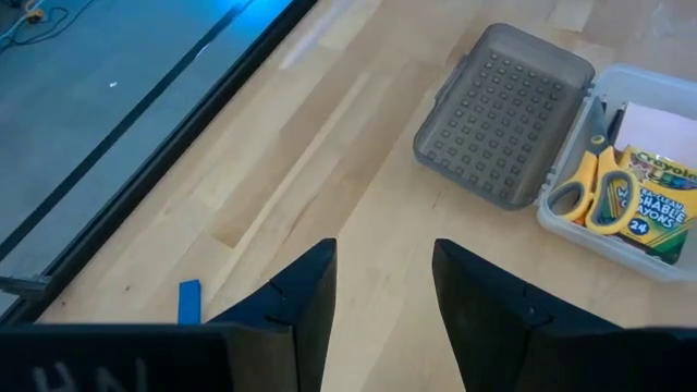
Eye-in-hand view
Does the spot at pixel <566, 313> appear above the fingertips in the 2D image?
No.
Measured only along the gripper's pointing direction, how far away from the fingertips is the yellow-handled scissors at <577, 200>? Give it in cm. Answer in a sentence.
The forward offset of the yellow-handled scissors at <577, 200> from the gripper's fingertips along the gripper's pointing direction is 21.0 centimeters.
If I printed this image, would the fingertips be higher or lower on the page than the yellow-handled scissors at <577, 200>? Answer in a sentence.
In the image, the fingertips appear lower than the yellow-handled scissors at <577, 200>.
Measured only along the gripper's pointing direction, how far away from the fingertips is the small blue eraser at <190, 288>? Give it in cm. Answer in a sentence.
Counting only the direction the gripper points, the small blue eraser at <190, 288> is ahead of the jaw tips by 20.9 centimeters.
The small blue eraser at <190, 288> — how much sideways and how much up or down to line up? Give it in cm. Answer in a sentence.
Aligning the claw with the small blue eraser at <190, 288> in the end effector's frame takes 17.6 centimeters left and 15.1 centimeters down.
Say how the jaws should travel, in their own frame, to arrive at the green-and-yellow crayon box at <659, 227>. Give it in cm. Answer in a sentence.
It's 25.6 centimeters right, 7.0 centimeters down and 18.0 centimeters forward in the gripper's frame.
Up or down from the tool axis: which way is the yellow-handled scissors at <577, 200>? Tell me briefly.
You'd move down.
